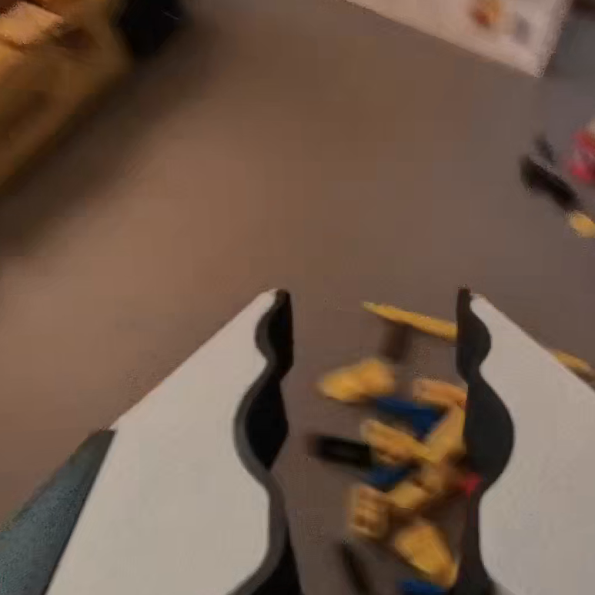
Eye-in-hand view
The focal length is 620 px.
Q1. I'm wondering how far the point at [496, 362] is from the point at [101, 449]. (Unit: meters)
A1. 0.065 m

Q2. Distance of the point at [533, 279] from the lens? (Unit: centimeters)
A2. 25.5 cm

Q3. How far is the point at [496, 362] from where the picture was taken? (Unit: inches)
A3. 4.1 in

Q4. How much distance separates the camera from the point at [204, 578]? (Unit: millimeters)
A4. 70 mm

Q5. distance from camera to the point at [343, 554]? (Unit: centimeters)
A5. 18.5 cm

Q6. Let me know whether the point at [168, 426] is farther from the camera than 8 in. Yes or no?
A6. no

